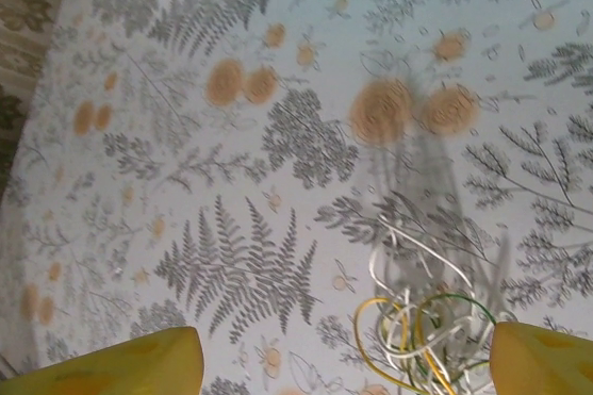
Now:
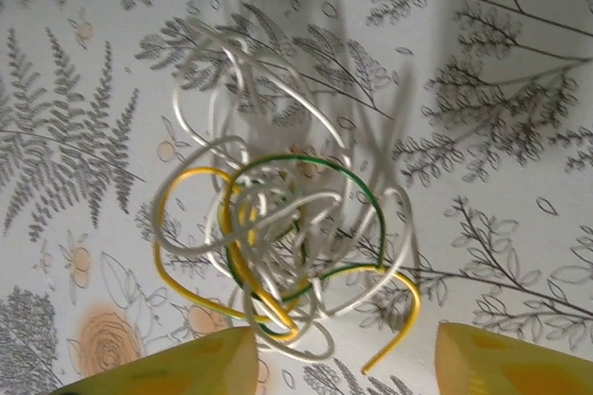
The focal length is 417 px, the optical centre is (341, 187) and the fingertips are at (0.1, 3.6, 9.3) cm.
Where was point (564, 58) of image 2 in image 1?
out of view
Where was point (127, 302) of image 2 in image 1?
[310, 388]
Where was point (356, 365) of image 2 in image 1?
out of view
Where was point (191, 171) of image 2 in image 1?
[371, 301]
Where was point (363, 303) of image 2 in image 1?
[490, 387]
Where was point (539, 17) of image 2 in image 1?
[583, 209]
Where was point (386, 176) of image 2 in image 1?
[497, 302]
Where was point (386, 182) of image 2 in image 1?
[498, 307]
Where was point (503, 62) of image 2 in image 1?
[564, 234]
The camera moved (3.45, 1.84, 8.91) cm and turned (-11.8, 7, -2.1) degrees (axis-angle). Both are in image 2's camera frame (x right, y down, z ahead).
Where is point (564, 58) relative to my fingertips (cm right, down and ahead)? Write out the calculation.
Same point in image 1: out of view, so can't triangulate
Estimated depth: about 10.4 cm
Right of the camera = (x - centre x) * depth / focal length = (564 - 341) * 10.4 / 417 = 5.6 cm
Down from the camera = (y - centre y) * depth / focal length = (58 - 187) * 10.4 / 417 = -3.2 cm
From the fingertips = (right, down, depth) - fingertips = (5.6, -3.2, 10.4) - (0.1, 3.6, 9.3) = (5.5, -6.8, 1.1) cm
Would closing now pinch that exact spot? no
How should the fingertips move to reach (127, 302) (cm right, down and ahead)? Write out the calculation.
Same point in image 1: (310, 388)
Lens distortion: small
Without the rotation = (310, 388) rotated by (11.8, -7, 2.1) degrees = (257, 291)
Shift in x = 257 - 127 = 130 px
Pixels from centre = 257 - 341 = -84 px
Depth = (focal length * move right - pixels from centre * move ahead) / shift = (417 * 3.45 - (-84) * 8.91) / 130 = (1438.65 - (-748.44)) / 130 = 2187.09 / 130 = 16.8 cm
Right of the camera = (x - centre x) * depth / focal length = (127 - 341) * 16.8 / 417 = -8.6 cm
Down from the camera = (y - centre y) * depth / focal length = (302 - 187) * 16.8 / 417 = 4.6 cm
From the fingertips = (right, down, depth) - fingertips = (-8.6, 4.6, 16.8) - (0.1, 3.6, 9.3) = (-8.7, 1.0, 7.5) cm
Would closing now pinch that exact spot? no
